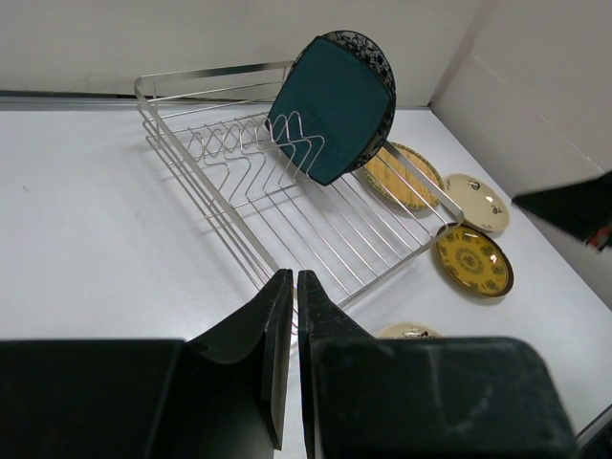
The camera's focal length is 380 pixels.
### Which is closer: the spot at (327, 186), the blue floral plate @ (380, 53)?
blue floral plate @ (380, 53)

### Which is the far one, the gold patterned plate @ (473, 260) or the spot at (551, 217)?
gold patterned plate @ (473, 260)

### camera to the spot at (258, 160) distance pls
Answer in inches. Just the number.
24.6

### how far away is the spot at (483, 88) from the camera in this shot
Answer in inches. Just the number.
34.6

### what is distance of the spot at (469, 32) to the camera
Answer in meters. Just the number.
0.862

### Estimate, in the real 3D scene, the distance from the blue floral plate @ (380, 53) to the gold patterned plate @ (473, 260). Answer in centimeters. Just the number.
37.2

